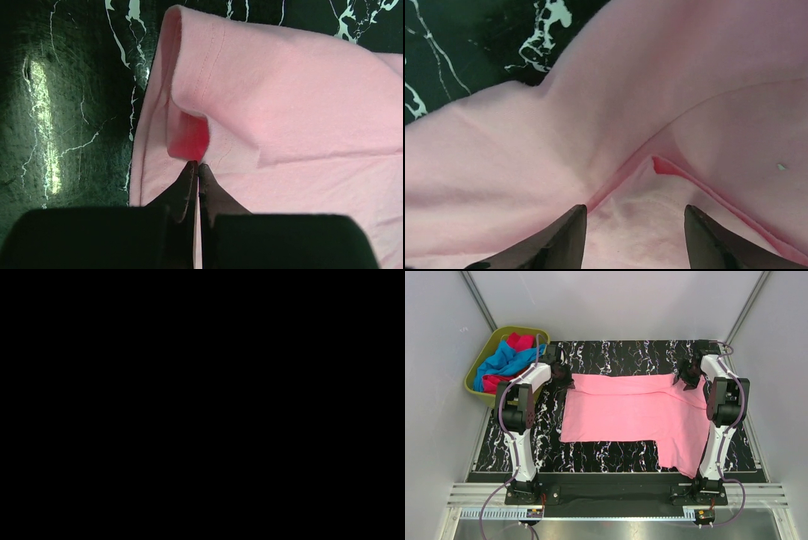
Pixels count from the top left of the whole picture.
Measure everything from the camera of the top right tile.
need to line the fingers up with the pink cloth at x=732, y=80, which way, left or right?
right
